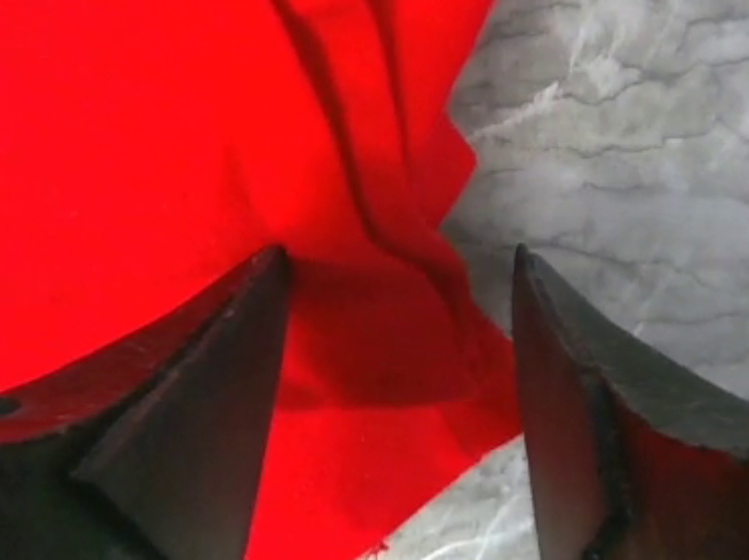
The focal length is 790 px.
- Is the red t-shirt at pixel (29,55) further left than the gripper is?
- yes
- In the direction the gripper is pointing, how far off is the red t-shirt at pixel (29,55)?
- 2.7 centimeters
